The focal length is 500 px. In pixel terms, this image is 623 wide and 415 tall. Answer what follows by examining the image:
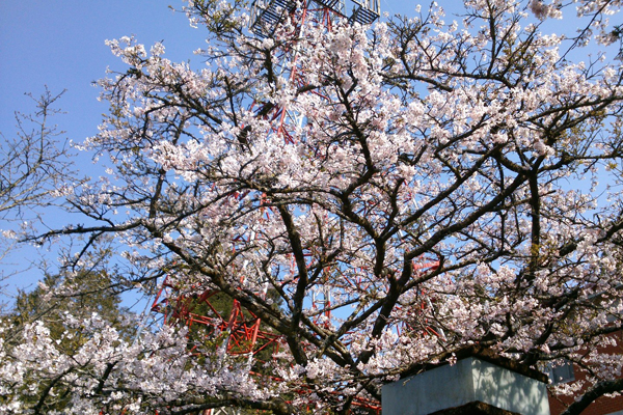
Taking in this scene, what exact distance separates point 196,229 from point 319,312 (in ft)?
7.20

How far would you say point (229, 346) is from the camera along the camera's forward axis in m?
10.3

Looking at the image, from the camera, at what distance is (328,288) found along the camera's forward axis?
8.36m

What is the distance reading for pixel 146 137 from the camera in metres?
6.58

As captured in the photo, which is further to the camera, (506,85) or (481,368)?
(506,85)

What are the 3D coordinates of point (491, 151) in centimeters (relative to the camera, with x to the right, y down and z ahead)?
(204, -63, 567)

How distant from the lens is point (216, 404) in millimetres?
5539

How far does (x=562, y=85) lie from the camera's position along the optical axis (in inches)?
251

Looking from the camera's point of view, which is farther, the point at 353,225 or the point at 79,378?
the point at 353,225

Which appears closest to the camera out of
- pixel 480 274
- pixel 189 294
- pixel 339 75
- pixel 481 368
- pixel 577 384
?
pixel 481 368

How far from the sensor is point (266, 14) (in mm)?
12273

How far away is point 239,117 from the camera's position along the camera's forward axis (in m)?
6.48

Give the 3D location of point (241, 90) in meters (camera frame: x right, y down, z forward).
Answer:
(-0.93, -1.55, 6.64)

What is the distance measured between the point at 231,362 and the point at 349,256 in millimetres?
2204

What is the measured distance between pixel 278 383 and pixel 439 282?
118 inches

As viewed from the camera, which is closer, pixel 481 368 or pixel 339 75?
pixel 481 368

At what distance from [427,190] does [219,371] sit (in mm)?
4706

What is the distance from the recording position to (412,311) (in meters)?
6.38

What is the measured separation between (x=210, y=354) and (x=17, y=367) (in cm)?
217

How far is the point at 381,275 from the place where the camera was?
256 inches

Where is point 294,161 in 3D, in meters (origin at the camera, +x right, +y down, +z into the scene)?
(-0.20, -0.53, 5.78)

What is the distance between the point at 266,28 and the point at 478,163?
132 inches

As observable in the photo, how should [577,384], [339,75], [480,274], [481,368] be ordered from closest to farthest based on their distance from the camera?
1. [481,368]
2. [339,75]
3. [480,274]
4. [577,384]
